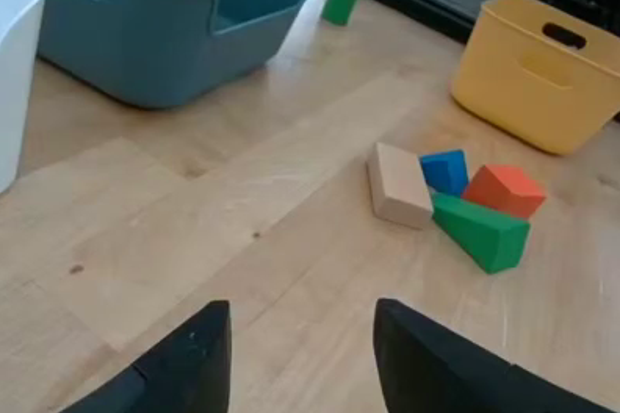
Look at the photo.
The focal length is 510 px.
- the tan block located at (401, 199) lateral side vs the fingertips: right
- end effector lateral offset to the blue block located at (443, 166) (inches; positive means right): +4.3
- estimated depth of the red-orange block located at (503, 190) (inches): 11.4
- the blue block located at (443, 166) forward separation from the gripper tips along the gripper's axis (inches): 8.6
